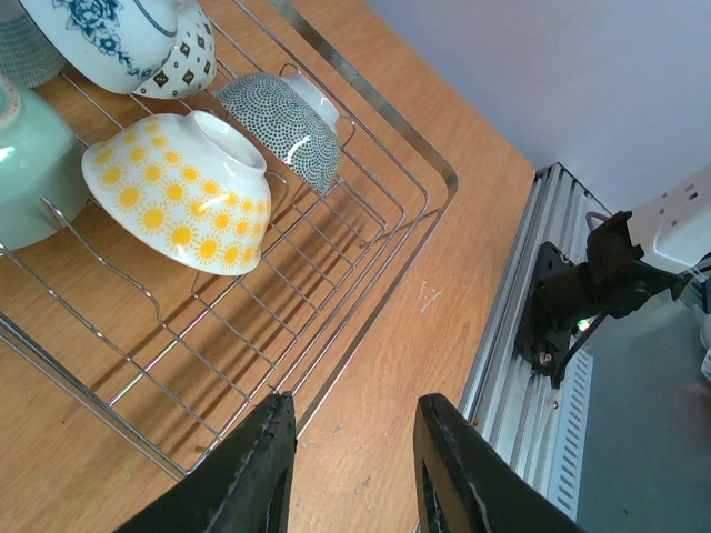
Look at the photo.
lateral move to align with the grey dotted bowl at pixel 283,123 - 53 millimetres left
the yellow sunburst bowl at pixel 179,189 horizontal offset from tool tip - 95 millimetres left
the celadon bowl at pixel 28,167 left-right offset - 181 millimetres left
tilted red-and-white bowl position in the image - no tilted red-and-white bowl in this image
